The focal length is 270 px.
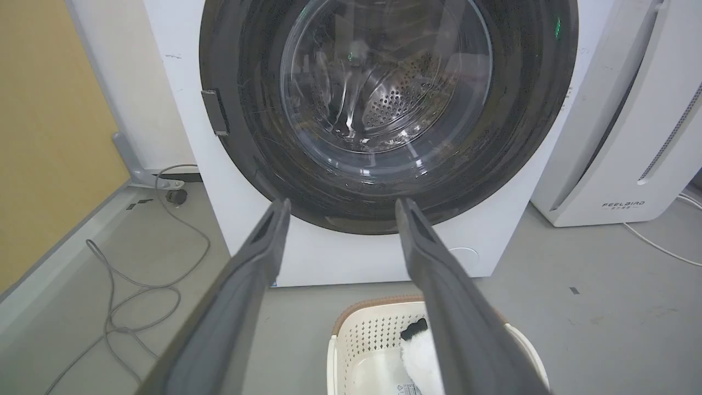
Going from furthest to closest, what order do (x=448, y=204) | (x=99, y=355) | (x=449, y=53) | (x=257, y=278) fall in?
(x=99, y=355) > (x=448, y=204) > (x=449, y=53) > (x=257, y=278)

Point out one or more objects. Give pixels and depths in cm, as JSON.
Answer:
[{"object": "yellow wall panel", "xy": [49, 137], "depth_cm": 68.5}]

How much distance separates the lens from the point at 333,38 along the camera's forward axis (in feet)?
1.247

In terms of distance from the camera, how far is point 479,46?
0.372 metres

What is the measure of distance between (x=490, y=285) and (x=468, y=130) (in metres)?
0.451

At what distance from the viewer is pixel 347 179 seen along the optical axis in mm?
475

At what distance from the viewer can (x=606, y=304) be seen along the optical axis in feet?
2.014

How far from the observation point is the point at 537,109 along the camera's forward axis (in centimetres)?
37.1

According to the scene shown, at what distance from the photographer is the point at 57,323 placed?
0.604 m

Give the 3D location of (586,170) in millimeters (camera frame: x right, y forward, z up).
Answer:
(658, 712, 54)

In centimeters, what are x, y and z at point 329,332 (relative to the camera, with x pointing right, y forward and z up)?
(-3.8, 57.9, -31.0)

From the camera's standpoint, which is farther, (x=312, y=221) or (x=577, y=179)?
(x=577, y=179)

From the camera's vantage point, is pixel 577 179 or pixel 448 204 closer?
pixel 448 204

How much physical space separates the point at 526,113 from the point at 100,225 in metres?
1.226

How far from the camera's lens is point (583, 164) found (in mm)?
713

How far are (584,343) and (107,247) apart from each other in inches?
51.00

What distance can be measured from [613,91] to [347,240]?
0.716m

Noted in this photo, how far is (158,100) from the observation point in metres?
0.882
